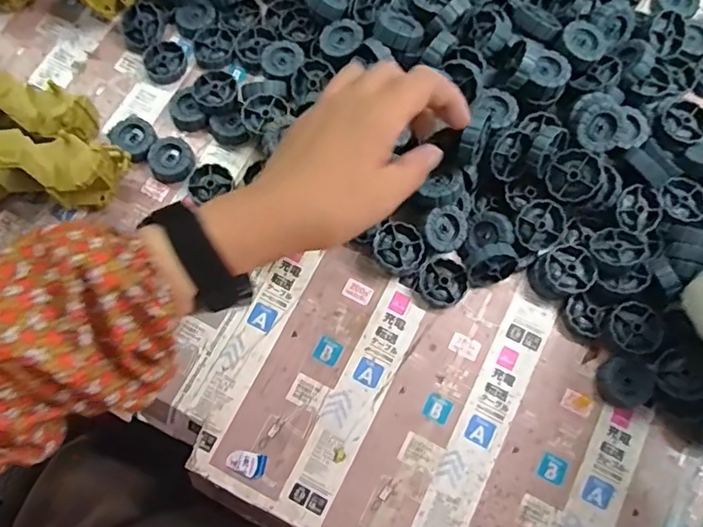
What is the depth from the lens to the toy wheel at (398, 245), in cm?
44.4
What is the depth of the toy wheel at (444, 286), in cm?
44.3
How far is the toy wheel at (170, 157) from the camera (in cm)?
47.8
